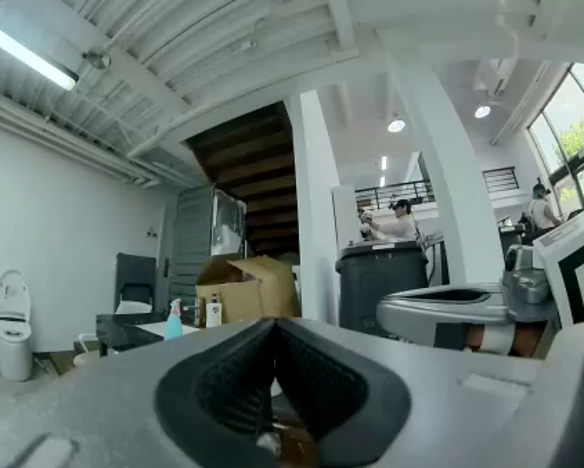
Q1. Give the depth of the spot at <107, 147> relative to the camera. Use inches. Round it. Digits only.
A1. 84

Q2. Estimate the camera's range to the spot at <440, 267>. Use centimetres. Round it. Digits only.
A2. 139

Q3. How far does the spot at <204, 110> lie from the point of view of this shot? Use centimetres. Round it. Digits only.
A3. 163

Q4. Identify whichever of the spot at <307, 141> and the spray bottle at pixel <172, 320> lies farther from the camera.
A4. spot at <307, 141>

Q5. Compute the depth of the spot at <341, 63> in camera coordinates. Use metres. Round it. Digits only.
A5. 1.29

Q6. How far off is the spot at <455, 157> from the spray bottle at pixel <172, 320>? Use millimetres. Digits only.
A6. 1582

